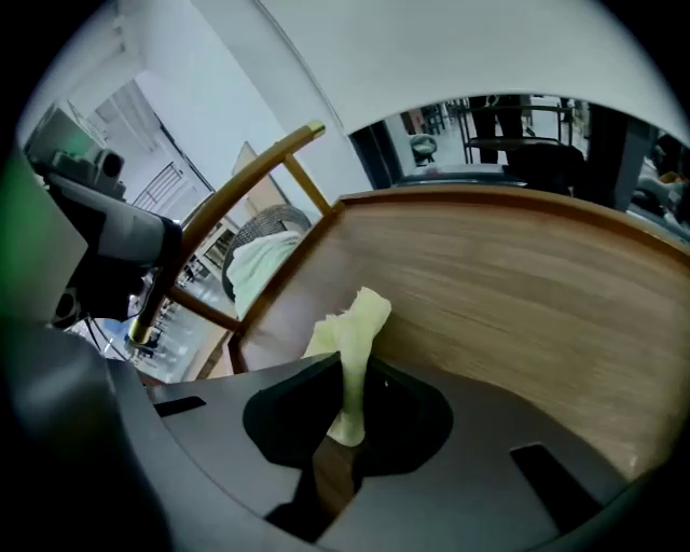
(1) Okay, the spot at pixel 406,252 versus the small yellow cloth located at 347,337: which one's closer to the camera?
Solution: The small yellow cloth located at 347,337.
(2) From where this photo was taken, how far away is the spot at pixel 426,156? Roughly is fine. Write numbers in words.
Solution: One hundred three centimetres.
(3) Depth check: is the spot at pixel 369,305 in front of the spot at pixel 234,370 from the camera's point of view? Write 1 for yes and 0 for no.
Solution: 1
